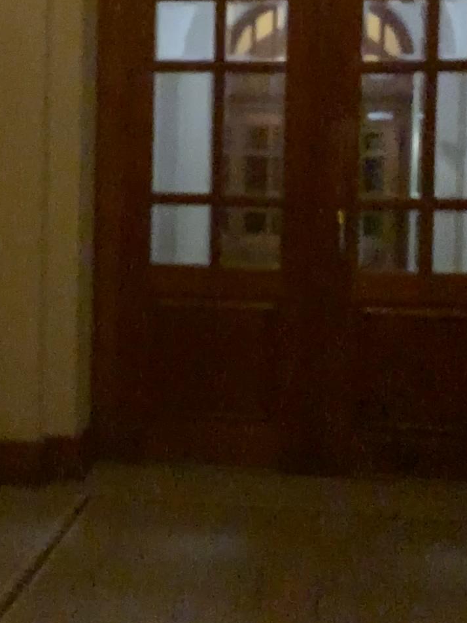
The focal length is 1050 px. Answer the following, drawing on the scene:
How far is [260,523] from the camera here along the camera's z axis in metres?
4.57

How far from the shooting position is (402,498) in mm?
5028

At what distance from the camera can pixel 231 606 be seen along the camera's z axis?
3.64 metres

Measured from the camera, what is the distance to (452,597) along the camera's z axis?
3.83 meters
